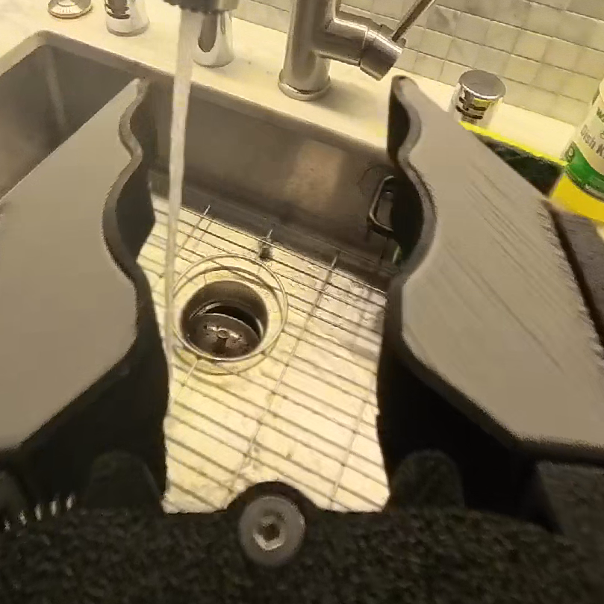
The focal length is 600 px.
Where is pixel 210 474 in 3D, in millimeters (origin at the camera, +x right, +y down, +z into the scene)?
(-79, 131, 554)

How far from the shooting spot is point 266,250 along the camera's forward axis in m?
0.664

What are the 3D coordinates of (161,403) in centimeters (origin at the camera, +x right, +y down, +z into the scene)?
(-1.9, 1.2, 8.4)

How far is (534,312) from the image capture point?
0.267ft

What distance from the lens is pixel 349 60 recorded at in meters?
0.505

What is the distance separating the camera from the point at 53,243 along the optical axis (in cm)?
8.6

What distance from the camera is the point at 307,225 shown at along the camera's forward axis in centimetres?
66.6

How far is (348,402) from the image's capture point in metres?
0.597

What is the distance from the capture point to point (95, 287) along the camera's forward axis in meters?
0.081

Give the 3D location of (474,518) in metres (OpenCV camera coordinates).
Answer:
(0.015, 0.017, 0.060)

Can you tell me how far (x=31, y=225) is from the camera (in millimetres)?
89

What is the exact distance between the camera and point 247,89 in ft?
1.809
